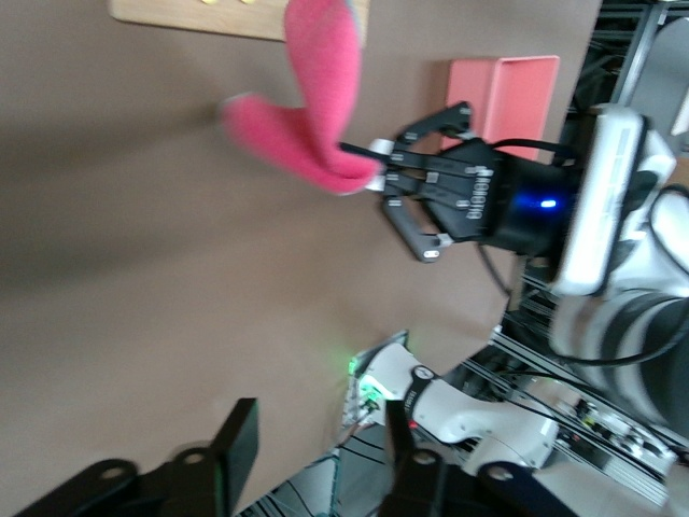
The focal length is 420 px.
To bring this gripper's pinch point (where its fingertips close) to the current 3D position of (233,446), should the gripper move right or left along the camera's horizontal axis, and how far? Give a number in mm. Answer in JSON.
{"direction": "left", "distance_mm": 24}

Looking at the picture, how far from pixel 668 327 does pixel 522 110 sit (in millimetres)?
847

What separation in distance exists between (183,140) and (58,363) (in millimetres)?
311

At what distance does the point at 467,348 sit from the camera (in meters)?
1.489

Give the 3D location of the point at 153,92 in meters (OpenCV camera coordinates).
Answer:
(-0.219, -0.193, 0.466)

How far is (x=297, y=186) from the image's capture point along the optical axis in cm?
66.6

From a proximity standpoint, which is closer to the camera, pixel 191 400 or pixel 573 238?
pixel 573 238

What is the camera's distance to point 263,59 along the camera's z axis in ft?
1.782

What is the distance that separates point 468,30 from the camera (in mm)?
823

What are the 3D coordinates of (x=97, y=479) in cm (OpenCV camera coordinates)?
(-6.2, 5.4, 10.3)

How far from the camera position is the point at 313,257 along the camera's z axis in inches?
29.61

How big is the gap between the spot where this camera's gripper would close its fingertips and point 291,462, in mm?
893

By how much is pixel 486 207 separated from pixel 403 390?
78.3 cm

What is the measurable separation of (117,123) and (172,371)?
36.2 centimetres

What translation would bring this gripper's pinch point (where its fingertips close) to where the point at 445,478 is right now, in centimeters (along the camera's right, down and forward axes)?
(3.6, -0.5, -5.4)

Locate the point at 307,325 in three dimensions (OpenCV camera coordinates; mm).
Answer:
(-78, 121, 810)

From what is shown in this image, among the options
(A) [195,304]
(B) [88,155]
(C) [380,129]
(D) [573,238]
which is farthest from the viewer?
(C) [380,129]

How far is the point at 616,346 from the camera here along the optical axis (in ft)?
1.076

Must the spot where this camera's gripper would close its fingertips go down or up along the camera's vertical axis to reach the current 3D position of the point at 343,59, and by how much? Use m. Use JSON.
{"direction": "up", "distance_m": 0.189}

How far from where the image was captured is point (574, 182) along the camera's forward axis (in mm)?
313

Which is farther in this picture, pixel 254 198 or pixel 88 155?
pixel 254 198

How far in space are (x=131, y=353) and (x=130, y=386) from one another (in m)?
0.054

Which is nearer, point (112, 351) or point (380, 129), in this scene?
point (112, 351)

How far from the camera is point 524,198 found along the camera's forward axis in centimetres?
31.5

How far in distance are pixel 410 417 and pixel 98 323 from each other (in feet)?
2.431

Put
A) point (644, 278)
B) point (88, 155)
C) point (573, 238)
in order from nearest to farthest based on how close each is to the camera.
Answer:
point (573, 238) < point (644, 278) < point (88, 155)

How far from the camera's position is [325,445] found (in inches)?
40.91
